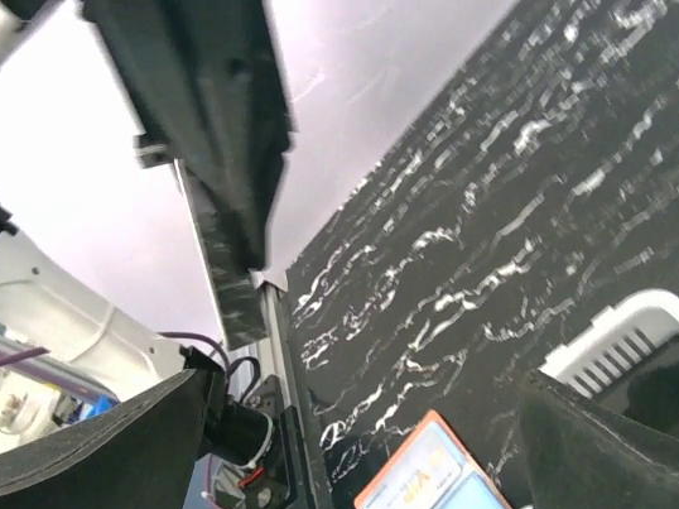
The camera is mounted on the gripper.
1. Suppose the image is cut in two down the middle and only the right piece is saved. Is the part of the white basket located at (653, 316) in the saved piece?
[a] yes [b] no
a
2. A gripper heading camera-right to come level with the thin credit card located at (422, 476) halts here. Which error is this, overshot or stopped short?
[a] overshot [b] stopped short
b
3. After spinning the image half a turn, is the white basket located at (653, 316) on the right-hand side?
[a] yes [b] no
b
